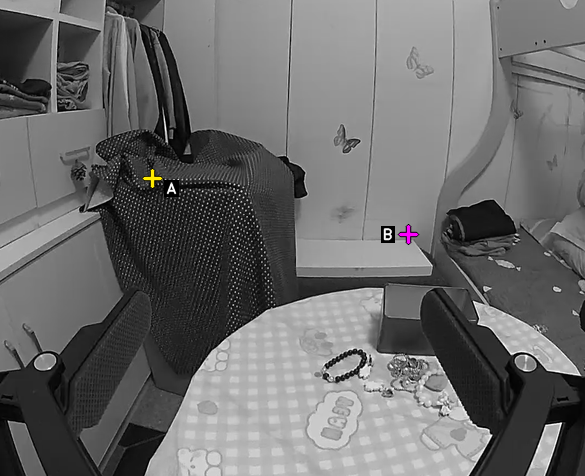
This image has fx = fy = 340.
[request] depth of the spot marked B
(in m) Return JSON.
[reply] {"result_m": 1.64}
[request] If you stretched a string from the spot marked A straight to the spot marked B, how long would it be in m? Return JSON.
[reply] {"result_m": 1.26}
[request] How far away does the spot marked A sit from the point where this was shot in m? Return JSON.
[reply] {"result_m": 0.86}
